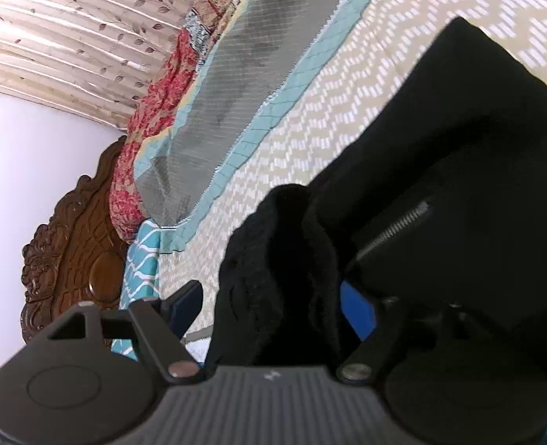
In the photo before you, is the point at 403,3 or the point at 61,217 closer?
the point at 403,3

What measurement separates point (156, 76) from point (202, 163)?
2.240ft

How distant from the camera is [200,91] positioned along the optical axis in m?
0.695

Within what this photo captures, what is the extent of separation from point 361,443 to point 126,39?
1582 millimetres

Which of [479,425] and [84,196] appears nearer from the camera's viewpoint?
[479,425]

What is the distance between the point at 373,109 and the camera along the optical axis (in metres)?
0.257

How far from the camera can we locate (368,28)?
0.280 m

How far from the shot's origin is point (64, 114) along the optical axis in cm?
131.8

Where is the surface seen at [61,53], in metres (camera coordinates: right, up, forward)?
(-1.121, 0.892, 1.055)

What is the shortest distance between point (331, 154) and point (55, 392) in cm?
30.8

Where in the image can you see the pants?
(472, 168)

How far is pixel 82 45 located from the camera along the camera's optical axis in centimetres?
106.1

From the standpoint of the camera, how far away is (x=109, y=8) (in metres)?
0.926

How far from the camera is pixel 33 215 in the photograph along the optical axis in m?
1.051

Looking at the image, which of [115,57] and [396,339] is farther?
[115,57]

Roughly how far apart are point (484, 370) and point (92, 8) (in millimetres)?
1618

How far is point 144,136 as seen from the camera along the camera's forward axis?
3.427 ft

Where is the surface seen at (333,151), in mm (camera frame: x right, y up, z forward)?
(65, 76, 305)
